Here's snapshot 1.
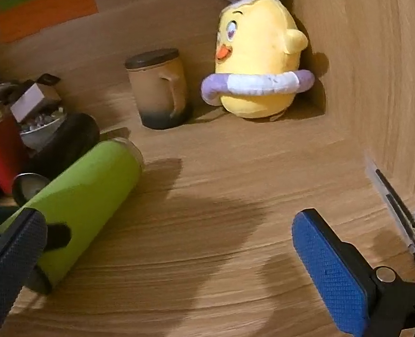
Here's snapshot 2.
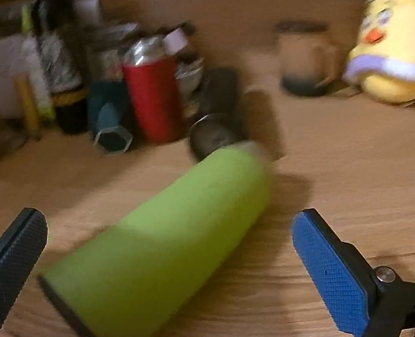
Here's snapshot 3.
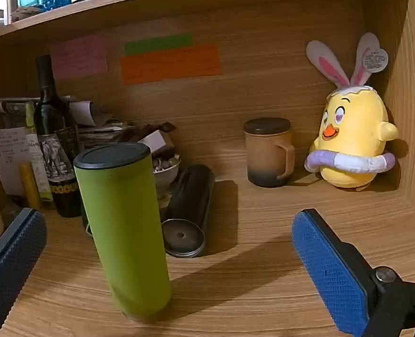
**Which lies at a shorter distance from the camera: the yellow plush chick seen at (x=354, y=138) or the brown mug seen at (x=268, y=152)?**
yellow plush chick

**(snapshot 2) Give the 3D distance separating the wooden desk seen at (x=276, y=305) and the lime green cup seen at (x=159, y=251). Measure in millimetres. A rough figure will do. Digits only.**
87

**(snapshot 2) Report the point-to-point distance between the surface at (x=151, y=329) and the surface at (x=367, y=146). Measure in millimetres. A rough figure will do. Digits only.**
301

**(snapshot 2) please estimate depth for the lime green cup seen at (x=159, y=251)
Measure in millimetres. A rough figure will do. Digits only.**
146

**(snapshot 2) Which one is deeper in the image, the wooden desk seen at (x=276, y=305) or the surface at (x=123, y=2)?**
surface at (x=123, y=2)

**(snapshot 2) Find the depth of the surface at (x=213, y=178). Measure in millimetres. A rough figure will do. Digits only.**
193

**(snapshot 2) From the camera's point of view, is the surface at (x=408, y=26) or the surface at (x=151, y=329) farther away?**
surface at (x=408, y=26)

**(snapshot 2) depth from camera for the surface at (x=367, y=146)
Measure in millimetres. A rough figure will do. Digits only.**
313

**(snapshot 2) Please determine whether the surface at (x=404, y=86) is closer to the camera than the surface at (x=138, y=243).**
Nope

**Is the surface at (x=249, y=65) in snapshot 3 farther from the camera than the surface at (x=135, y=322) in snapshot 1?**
Yep

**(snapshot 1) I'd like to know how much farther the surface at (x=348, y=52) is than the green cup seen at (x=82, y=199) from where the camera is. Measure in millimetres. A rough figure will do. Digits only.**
60

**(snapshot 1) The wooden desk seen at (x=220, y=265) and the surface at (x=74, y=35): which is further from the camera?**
surface at (x=74, y=35)

